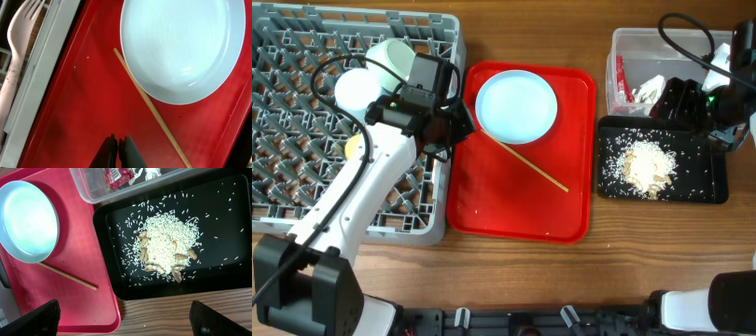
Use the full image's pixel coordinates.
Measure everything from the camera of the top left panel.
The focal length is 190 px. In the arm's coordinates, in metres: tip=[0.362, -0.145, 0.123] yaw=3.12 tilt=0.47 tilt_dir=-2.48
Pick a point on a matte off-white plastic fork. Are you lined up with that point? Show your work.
Matte off-white plastic fork: at (9, 84)
Where the gripper would land: (76, 89)
Error right in the image ~ -0.060 m
Error up in the image ~ 0.016 m
Image right, in the arm's axes = (cos(yaw), sin(yaw)) = (cos(3.12), sin(3.12)) = (-1.000, 0.022)
Image up, in the arm's axes = (-sin(yaw), cos(yaw)) = (-0.022, -1.000)
Move = error right * image right + error up * image up = -0.060 * (-1.000, 0.022) + 0.016 * (-0.022, -1.000) = (0.060, -0.017) m
New position = tip + move = (0.362, -0.145) + (0.060, -0.017) = (0.422, -0.162) m
Distance to move = sqrt(0.060**2 + (-0.017)**2) = 0.062 m
Lined up (within 0.02 m)? 0.062 >= 0.02, so no
